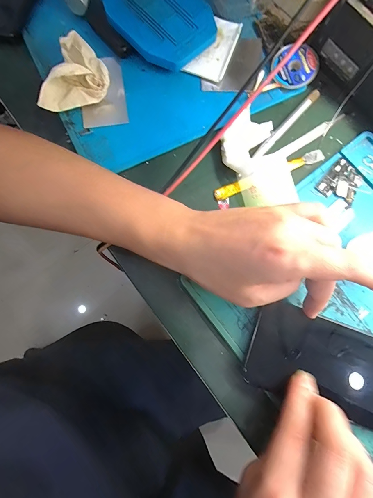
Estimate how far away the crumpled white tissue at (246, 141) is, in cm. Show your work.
Opposite edges: (271, 121), (236, 173)
Real size ≈ 6.2 cm
Size in the image = √((271 - 236)² + (173 - 121)²) = 63 px
Focal length ≈ 260 px
Depth = focal length · real size / size in the image = 260 · 6.2 / 63 = 25.6 cm
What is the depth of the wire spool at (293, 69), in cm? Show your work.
Opposite edges: (270, 66), (319, 66)
Real size ≈ 5.1 cm
Size in the image = 319 - 270 = 49 px
Depth = focal length · real size / size in the image = 260 · 5.1 / 49 = 27.1 cm
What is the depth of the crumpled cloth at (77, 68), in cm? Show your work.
Opposite edges: (76, 31), (46, 109)
Real size ≈ 8.0 cm
Size in the image = √((76 - 46)² + (109 - 31)²) = 84 px
Depth = focal length · real size / size in the image = 260 · 8.0 / 84 = 24.8 cm
